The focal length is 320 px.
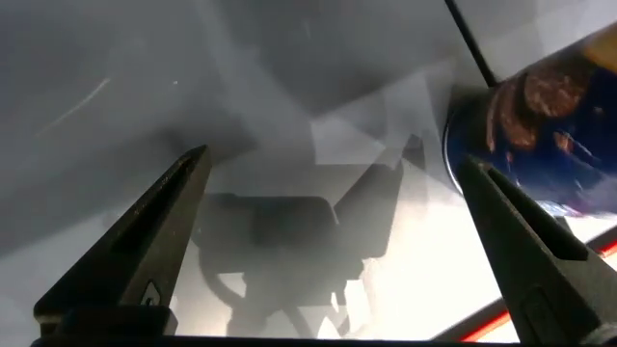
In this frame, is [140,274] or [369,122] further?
[369,122]

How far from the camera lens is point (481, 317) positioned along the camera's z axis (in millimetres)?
162

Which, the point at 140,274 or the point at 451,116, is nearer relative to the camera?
the point at 140,274

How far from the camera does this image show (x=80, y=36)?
149 mm

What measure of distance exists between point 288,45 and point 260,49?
14 millimetres

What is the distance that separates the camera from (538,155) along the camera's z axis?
0.10 metres

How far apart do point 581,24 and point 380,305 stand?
196 mm

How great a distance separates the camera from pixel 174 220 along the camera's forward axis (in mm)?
94

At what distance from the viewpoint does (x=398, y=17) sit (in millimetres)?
167

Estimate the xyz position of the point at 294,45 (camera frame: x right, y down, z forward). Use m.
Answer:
(-0.007, -0.067, 0.160)

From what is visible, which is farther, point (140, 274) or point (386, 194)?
point (386, 194)

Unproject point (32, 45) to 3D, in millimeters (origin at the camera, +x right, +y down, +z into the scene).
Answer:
(-129, -61, 146)

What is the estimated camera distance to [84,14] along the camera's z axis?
15.0cm

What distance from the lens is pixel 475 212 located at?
11.3 centimetres

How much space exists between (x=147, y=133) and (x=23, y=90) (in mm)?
59

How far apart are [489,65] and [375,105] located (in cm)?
6.9

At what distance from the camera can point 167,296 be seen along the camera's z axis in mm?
91

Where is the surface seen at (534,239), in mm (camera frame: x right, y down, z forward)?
(60, 17, 83)

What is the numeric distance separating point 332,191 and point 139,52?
0.378 feet

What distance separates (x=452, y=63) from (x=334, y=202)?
9.9cm

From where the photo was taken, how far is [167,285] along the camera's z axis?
9.0 cm
